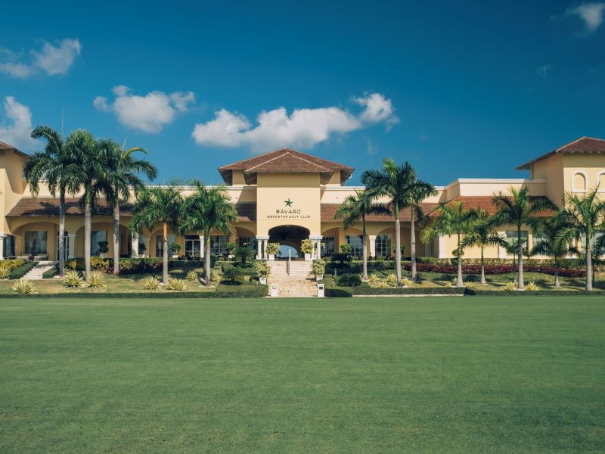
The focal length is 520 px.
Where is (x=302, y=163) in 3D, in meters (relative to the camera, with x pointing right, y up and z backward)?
(0.03, 5.04, -41.31)

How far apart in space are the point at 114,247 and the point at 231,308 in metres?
19.7

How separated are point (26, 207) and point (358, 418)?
135 feet

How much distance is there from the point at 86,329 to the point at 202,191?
19.2m

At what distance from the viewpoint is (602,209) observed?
30.4m

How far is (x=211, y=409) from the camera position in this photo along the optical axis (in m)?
6.50

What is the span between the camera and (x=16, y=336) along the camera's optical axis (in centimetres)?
1157

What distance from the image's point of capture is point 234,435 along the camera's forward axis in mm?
5710

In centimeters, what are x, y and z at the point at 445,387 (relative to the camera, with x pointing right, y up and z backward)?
(205, -230, -749)

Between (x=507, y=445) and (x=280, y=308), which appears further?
(x=280, y=308)

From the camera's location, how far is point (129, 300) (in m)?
23.7

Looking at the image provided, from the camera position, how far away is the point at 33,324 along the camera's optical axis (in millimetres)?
13648

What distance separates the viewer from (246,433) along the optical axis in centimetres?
578

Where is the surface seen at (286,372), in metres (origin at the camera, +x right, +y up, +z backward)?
(-0.24, -2.30, -8.27)

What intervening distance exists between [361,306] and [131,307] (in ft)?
27.8

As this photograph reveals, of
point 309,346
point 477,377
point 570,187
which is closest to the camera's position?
point 477,377

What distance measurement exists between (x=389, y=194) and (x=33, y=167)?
73.8 feet

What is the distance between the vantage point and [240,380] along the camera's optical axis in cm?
784

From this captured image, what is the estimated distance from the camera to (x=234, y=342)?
35.9 ft

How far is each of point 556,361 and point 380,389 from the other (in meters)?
3.85

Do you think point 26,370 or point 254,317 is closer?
point 26,370

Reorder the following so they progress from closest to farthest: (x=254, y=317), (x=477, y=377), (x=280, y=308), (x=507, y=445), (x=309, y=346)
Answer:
(x=507, y=445) < (x=477, y=377) < (x=309, y=346) < (x=254, y=317) < (x=280, y=308)

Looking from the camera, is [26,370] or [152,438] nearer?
[152,438]
